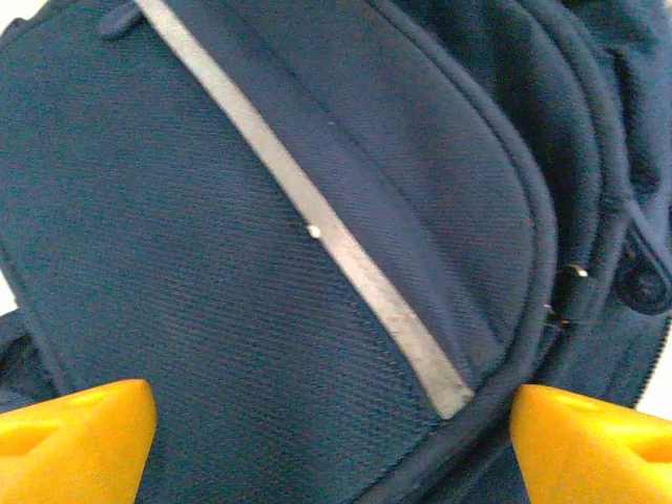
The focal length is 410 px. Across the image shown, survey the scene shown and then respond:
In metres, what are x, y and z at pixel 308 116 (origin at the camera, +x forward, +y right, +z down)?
(0.116, -0.006, -0.039)

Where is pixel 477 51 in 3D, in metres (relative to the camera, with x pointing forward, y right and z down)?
(0.117, 0.042, -0.058)

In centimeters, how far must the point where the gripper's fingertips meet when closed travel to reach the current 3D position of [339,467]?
1.7

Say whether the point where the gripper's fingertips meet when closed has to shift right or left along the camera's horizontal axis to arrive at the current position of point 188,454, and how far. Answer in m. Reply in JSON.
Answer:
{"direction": "left", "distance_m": 0.040}

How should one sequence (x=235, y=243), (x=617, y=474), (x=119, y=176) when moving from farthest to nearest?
(x=119, y=176) > (x=235, y=243) > (x=617, y=474)

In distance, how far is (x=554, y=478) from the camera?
7.8 centimetres

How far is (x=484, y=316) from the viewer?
0.096 meters

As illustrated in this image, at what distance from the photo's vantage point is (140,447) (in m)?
0.089

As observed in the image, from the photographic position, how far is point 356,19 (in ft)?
0.385

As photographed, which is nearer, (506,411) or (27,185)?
(506,411)

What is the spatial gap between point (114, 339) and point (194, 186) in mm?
55

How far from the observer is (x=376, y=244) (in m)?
0.103

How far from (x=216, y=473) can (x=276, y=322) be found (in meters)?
0.044

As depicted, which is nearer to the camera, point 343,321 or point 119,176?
point 343,321

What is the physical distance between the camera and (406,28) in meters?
0.112

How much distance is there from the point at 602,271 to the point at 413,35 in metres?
0.078

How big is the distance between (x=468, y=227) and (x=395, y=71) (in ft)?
0.155

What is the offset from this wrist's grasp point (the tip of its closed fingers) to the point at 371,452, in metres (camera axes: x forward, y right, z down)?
(0.002, 0.009, 0.012)

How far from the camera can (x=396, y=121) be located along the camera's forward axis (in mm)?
110

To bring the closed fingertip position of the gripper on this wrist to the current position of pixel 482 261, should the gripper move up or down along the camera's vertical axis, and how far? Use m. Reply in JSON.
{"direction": "up", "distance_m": 0.033}

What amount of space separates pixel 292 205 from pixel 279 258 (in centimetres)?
1.5

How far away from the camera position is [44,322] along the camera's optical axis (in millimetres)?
143

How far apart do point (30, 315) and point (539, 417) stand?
16.1 cm

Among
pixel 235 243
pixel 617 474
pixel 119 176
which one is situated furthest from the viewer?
pixel 119 176

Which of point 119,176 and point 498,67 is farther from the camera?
point 119,176

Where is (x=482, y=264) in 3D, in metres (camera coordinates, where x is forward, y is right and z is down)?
(0.097, 0.036, 0.002)

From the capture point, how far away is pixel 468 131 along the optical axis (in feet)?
0.333
